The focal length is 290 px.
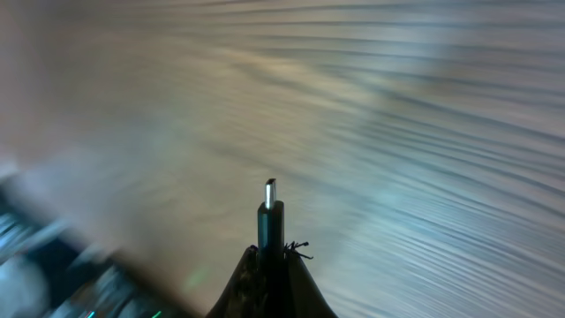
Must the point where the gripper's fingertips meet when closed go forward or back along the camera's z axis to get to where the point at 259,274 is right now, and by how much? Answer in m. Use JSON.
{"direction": "back", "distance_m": 0.023}

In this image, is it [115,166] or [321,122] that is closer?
[321,122]

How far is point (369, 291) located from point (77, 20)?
362 mm

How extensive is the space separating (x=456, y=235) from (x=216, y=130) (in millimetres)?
179

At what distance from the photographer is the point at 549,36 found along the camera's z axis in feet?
0.346

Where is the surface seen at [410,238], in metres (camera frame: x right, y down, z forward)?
(0.079, 0.050, 0.174)

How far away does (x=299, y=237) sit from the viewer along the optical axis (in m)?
0.230

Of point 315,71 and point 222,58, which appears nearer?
point 315,71

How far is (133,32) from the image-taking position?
0.238 m

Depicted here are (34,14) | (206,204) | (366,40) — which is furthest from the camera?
(34,14)

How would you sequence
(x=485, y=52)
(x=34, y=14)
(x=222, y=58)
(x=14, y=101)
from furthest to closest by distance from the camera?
1. (x=14, y=101)
2. (x=34, y=14)
3. (x=222, y=58)
4. (x=485, y=52)

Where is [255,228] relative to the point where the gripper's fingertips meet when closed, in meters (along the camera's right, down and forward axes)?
(-0.022, 0.029, 0.163)

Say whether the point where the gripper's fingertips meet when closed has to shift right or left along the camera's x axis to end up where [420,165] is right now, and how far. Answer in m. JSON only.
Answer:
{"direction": "right", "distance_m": 0.075}

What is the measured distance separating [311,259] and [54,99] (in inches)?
16.30

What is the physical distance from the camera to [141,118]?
28.8 cm

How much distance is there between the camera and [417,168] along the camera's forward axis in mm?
154

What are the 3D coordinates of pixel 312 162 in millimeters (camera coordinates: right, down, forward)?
(21, 3, 191)

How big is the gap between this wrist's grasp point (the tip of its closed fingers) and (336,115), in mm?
99

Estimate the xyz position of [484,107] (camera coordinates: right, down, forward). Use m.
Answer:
(0.090, -0.022, 0.125)

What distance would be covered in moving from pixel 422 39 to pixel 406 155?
5.9cm

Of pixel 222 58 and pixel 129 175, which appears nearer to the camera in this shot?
pixel 222 58

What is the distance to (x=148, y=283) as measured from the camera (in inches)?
17.93

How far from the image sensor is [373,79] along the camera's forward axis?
14.7 cm

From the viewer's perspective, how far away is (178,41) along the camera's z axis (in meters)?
0.213

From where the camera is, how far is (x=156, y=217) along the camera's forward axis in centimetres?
36.9

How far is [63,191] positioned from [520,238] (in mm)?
709

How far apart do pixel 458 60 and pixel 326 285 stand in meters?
0.191
